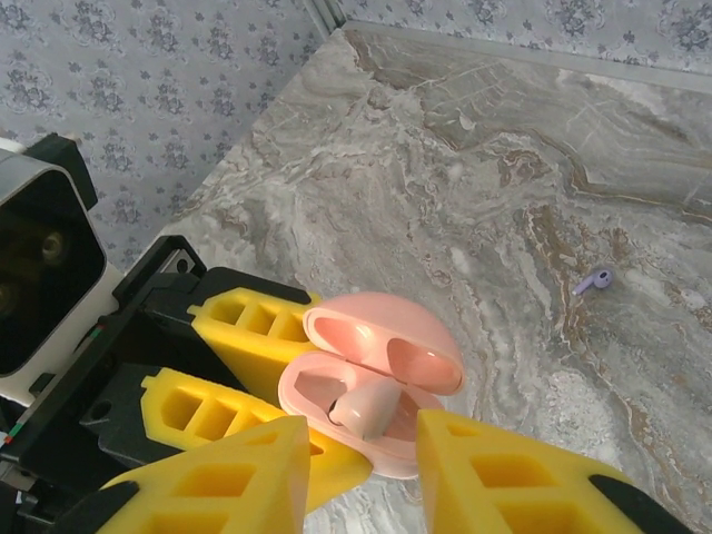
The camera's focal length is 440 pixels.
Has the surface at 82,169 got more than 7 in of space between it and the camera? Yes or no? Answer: No.
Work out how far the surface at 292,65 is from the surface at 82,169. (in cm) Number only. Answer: 71.2
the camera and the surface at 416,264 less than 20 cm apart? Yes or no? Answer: No.
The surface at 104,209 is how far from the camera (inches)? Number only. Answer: 25.6
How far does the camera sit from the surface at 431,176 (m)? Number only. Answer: 0.492
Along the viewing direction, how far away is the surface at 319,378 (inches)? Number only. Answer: 4.8
